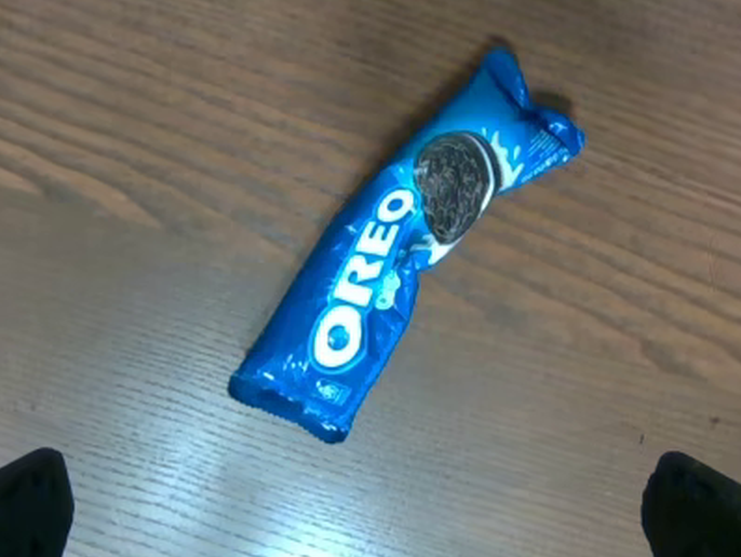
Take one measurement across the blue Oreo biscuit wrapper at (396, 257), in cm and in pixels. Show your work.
True size: about 18.8 cm
Edge pixels: (270, 412), (530, 95)
Size in pixels = sqrt((530 - 270)^2 + (412 - 95)^2) = 410 px
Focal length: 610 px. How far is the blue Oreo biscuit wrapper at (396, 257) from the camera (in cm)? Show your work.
Depth = focal length * true size / size in pixels = 610 * 18.8 / 410 = 28.0 cm
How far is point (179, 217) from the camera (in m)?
0.292
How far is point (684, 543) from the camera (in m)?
0.086
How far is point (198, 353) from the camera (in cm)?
29.6
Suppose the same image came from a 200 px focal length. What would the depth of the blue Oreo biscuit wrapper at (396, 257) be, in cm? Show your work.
Depth = focal length * true size / size in pixels = 200 * 18.8 / 410 = 9.2 cm
